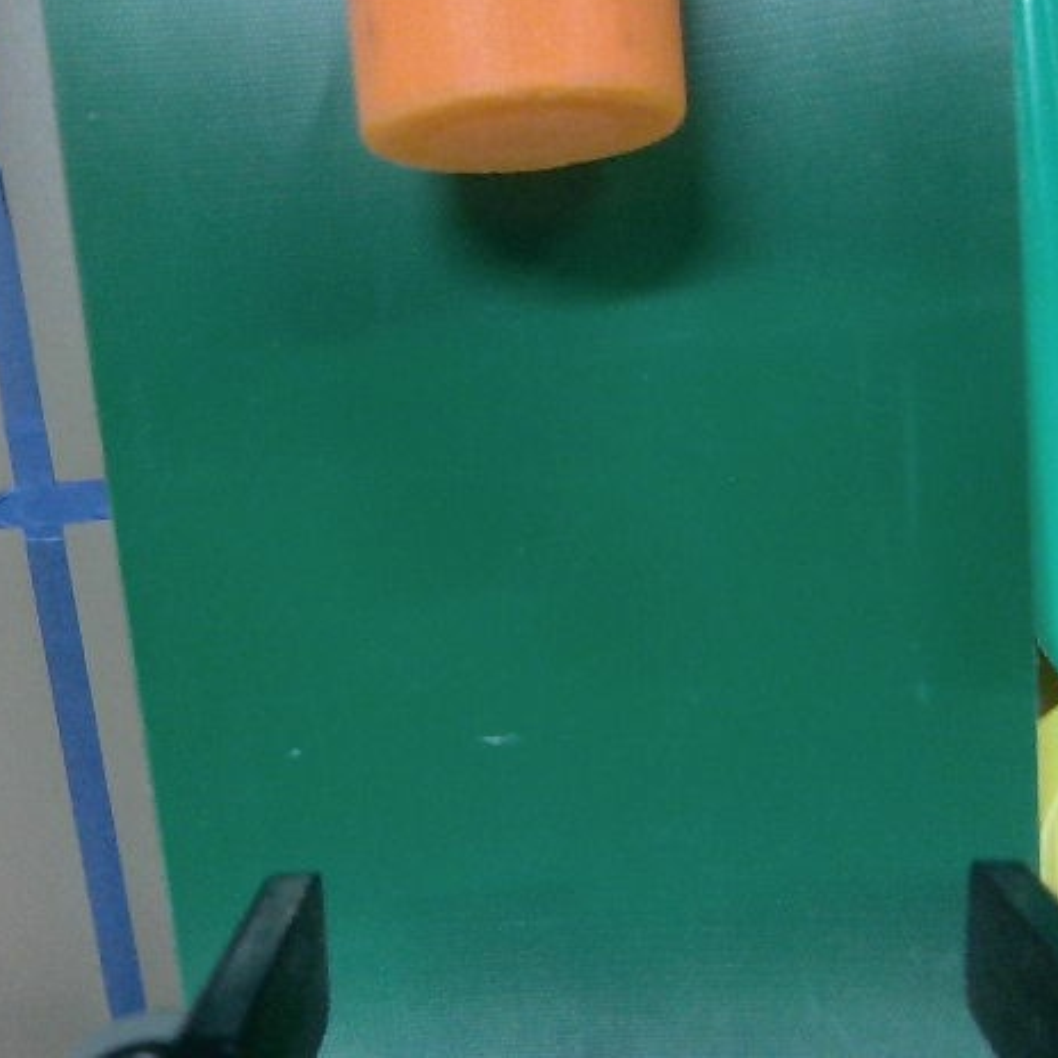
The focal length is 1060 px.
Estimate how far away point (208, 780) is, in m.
0.181
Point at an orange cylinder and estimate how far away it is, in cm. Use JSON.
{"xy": [493, 67], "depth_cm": 12.4}
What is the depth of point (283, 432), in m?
0.173
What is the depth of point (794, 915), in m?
0.177
